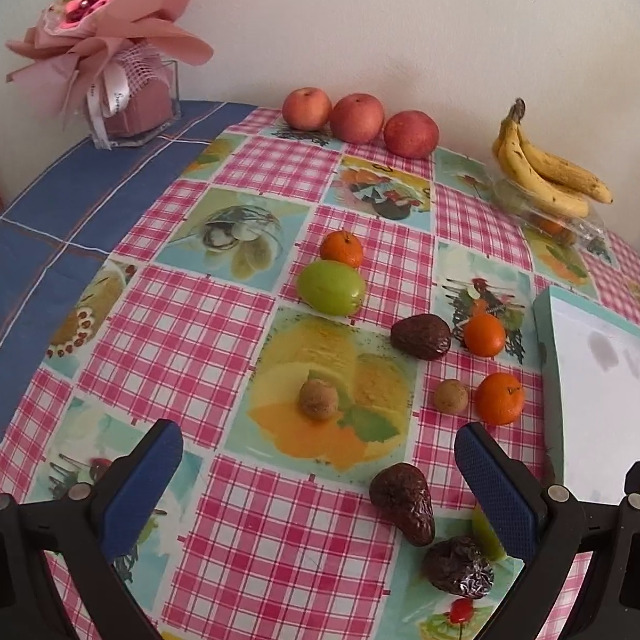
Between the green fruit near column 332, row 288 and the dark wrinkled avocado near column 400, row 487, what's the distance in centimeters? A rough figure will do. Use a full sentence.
The distance separating the green fruit near column 332, row 288 and the dark wrinkled avocado near column 400, row 487 is roughly 14 cm.
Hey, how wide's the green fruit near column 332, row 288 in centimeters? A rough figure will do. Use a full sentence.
Side to side, the width of the green fruit near column 332, row 288 is about 5 cm.
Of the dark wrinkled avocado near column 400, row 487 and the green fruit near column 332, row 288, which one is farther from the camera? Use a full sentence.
Comparing the green fruit near column 332, row 288 with the dark wrinkled avocado near column 400, row 487, the object at greater depth is the green fruit.
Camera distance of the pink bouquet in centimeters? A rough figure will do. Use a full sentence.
As far as I can tell, the pink bouquet is 25 cm from the camera.
